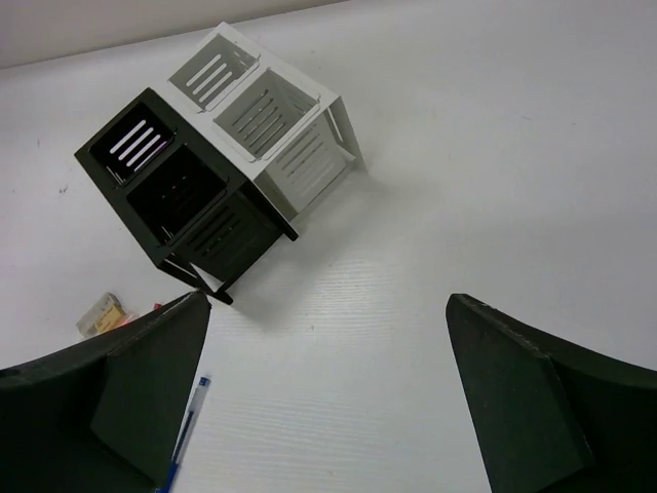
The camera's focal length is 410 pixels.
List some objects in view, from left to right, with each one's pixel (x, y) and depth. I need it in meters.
1. black plastic basket: [193, 213]; 0.423 m
2. white plastic basket: [290, 134]; 0.345 m

